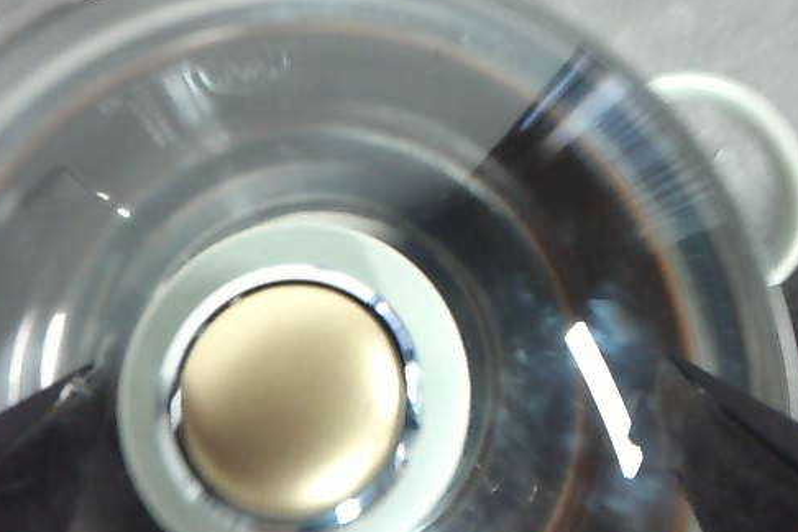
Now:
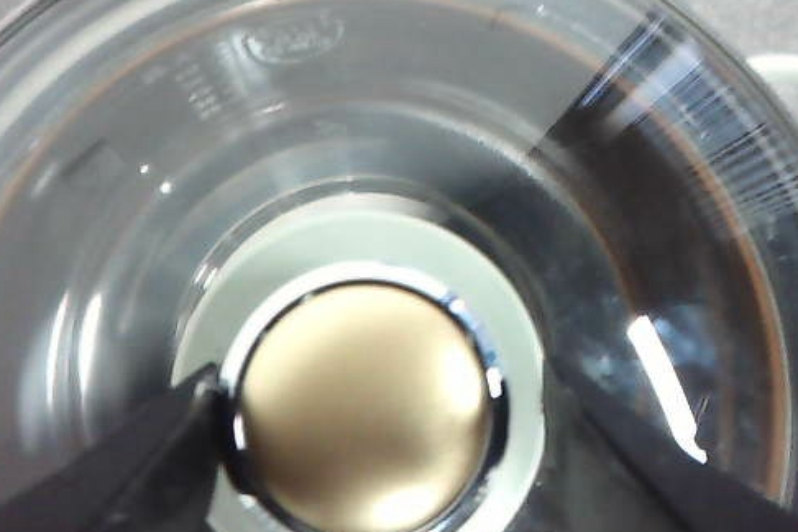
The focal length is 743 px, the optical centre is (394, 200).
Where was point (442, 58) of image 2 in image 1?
[377, 85]
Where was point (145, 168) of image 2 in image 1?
[104, 193]
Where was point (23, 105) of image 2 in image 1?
out of view
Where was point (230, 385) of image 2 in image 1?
[168, 378]
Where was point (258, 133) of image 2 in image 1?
[213, 159]
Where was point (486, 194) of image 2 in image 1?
[432, 209]
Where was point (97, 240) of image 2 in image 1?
[56, 262]
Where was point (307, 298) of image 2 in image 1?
[234, 297]
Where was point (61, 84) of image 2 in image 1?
[18, 116]
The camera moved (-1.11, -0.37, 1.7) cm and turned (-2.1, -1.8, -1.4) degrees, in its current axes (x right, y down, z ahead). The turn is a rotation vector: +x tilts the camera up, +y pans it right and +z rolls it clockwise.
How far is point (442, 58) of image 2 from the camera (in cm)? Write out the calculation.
In image 1: (377, 85)
Lens distortion: small
Corrected for the turn = (377, 85) rotated by (2.1, 1.8, 1.4) degrees = (403, 57)
Shift in x = 403 - 442 = -39 px
Pixels from centre = 403 - 394 = 9 px
Depth = (focal length * move right - pixels from centre * move ahead) / shift = (743 * (-1.11) - 9 * 1.7) / (-39) = (-824.73 - 15.3) / (-39) = -840.03 / (-39) = 21.5 cm
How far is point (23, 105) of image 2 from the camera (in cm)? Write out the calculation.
In image 1: out of view, so can't triangulate
Estimated depth ~ 18.1 cm
